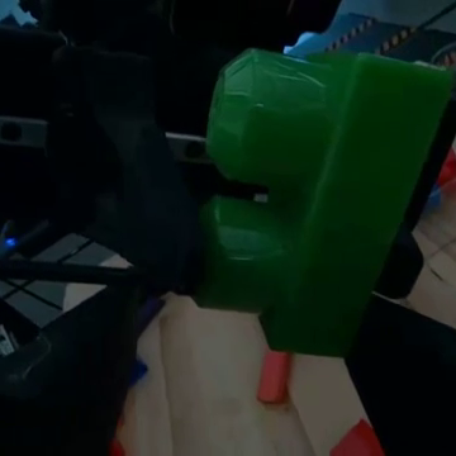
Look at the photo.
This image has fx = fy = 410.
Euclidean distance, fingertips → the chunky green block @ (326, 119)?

53 mm

